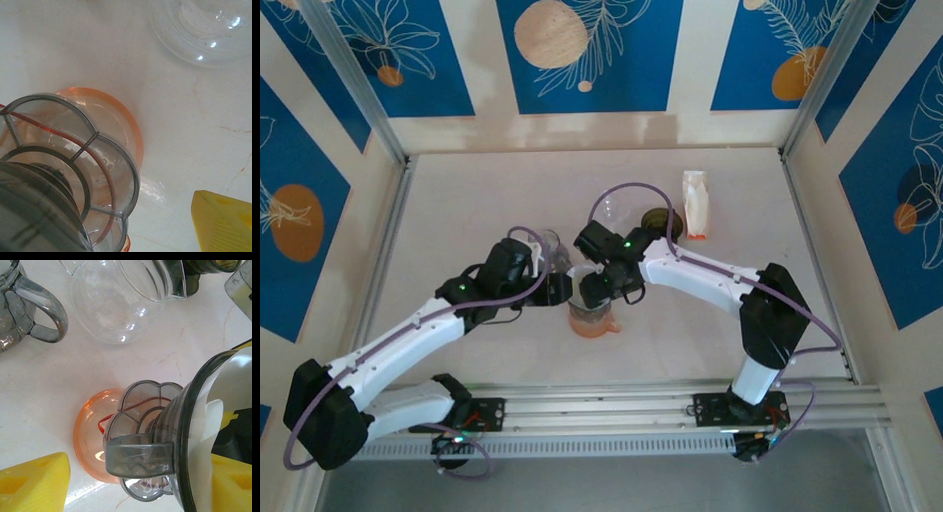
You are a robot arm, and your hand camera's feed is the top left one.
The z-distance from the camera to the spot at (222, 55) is 16.3 cm.
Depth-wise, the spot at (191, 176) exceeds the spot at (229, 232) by 12.3 cm.
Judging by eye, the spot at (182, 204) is 19.4 cm from the camera.
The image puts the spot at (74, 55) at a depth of 17.0 cm.
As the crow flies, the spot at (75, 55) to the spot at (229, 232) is 15.8 cm.
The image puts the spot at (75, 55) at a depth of 17.0 cm.
